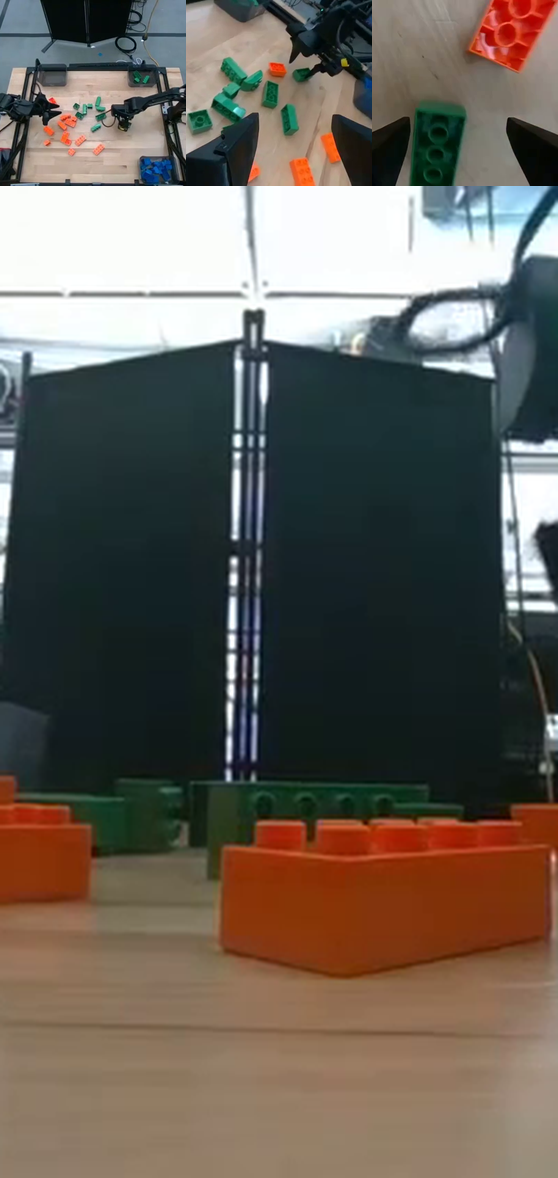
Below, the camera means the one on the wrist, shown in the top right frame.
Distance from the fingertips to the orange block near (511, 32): 6.0cm.
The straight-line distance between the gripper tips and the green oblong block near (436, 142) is 2.1cm.
